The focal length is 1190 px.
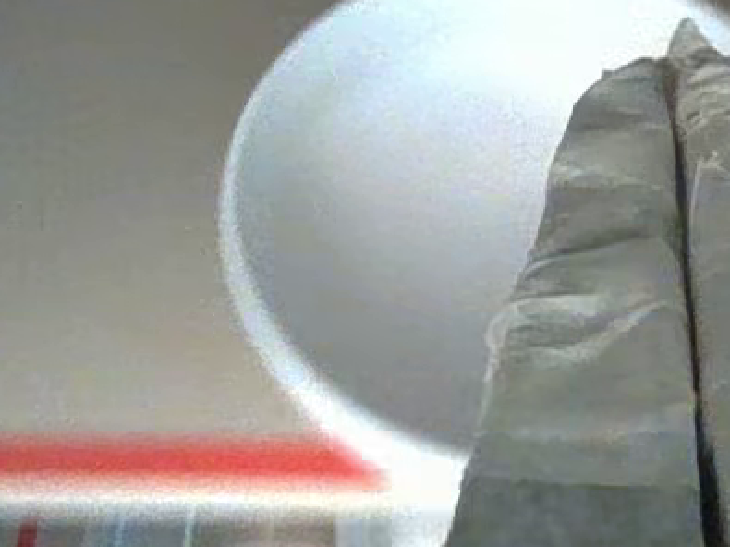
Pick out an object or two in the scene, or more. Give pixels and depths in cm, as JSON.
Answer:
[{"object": "dish", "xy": [422, 206], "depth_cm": 25.5}]

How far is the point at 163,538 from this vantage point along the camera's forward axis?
1.567ft

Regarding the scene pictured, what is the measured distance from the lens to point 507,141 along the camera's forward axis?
10.56 inches

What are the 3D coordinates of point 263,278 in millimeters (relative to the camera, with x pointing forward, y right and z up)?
(220, -17, 0)

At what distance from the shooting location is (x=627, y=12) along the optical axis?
26.2 centimetres

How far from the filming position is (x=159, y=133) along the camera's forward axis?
308mm

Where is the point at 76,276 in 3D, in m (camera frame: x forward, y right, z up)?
(0.288, -0.064, 0.000)

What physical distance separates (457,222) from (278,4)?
0.106 meters

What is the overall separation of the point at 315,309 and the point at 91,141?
4.34 inches

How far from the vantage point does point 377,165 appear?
0.838ft

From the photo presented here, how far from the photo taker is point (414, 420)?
0.689ft

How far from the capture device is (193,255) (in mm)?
289

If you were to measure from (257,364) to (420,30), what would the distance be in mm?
83

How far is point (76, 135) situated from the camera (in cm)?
30.8
